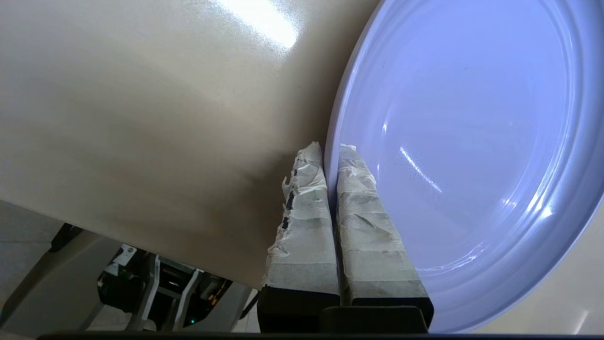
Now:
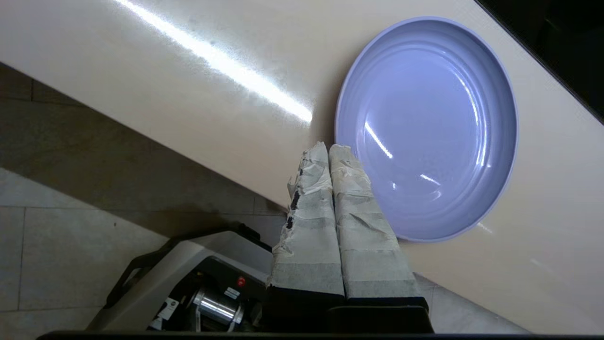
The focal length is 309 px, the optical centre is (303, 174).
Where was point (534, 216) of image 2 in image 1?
[577, 256]
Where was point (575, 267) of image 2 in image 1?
[600, 309]
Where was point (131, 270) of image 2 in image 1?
hidden
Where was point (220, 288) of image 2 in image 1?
hidden
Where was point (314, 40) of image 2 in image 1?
out of view
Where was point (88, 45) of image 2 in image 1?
out of view
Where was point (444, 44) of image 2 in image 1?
out of view
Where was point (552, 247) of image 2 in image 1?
[583, 290]
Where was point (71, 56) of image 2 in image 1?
out of view
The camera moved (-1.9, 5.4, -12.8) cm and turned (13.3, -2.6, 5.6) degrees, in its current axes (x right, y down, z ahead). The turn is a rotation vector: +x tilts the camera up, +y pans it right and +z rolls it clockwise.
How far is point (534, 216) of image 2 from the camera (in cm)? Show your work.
In image 1: (577, 256)
Lens distortion: small
With the camera's turn undone = (577, 256) rotated by (-13.3, 2.6, -5.6) degrees = (640, 312)
Parallax in x = 640 - 534 = 106 px
Pixels from centre = 640 - 303 = 337 px
Depth = (focal length * move right - pixels from centre * move ahead) / parallax = (309 * (-1.9) - 337 * (-12.8)) / 106 = (-587.1 - (-4313.6)) / 106 = 3726.5 / 106 = 35.2 cm
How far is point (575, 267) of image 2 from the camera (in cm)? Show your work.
In image 1: (600, 309)
Lens distortion: small
With the camera's turn undone = (600, 309) rotated by (-13.3, 2.6, -5.6) degrees = (691, 378)
Parallax in x = 691 - 575 = 116 px
Pixels from centre = 691 - 303 = 388 px
Depth = (focal length * move right - pixels from centre * move ahead) / parallax = (309 * (-1.9) - 388 * (-12.8)) / 116 = (-587.1 - (-4966.4)) / 116 = 4379.3 / 116 = 37.8 cm
